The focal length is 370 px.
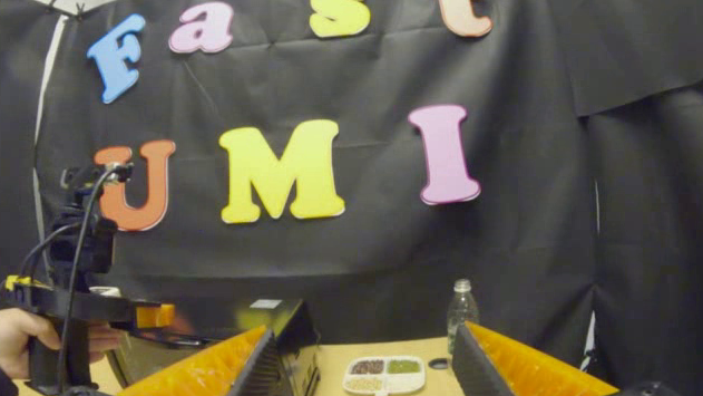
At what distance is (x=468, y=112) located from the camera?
3.039ft

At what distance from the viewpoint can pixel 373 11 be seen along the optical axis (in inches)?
38.74

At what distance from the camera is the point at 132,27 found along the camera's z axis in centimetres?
98.8

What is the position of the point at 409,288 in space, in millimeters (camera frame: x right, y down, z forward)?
(155, 277, 927)

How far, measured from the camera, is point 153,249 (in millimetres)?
958

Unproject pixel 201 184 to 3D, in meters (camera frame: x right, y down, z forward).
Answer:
(-0.437, -0.043, 0.973)

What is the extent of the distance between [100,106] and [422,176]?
111.3cm

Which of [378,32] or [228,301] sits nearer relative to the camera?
[228,301]

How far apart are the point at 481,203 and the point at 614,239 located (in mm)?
410

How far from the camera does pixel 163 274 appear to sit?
951mm

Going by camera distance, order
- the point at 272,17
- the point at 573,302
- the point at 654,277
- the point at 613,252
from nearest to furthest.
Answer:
the point at 654,277 < the point at 613,252 < the point at 573,302 < the point at 272,17

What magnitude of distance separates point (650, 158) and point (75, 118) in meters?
1.776

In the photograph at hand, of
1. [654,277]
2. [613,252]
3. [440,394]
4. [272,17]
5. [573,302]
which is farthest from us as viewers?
[272,17]

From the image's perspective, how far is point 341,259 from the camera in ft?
3.087

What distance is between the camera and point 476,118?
36.25 inches

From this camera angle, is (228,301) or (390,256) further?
(390,256)

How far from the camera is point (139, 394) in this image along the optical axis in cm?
8.2

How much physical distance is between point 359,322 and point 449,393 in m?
0.421

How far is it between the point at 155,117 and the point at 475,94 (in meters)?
0.976

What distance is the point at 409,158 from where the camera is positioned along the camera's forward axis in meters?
0.942

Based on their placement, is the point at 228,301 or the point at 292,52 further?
the point at 292,52

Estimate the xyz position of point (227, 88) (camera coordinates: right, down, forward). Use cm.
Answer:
(-37.8, -37.5, 99.5)

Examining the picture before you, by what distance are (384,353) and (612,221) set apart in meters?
0.718
